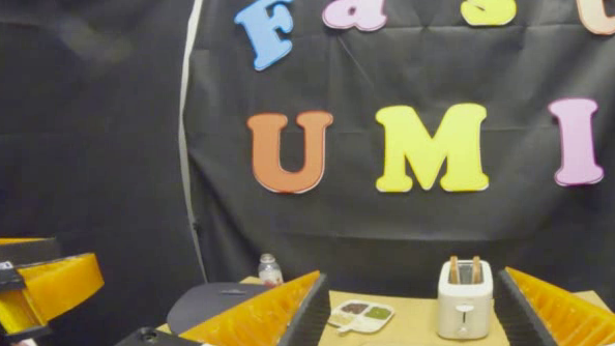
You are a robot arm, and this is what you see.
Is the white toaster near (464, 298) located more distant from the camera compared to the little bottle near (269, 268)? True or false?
False
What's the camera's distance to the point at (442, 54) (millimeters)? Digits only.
973
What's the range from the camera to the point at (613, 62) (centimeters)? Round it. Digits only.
69
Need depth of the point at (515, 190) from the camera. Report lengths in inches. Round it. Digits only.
35
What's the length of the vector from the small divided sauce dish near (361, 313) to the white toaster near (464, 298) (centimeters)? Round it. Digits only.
33
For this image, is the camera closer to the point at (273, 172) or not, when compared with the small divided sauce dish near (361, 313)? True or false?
False
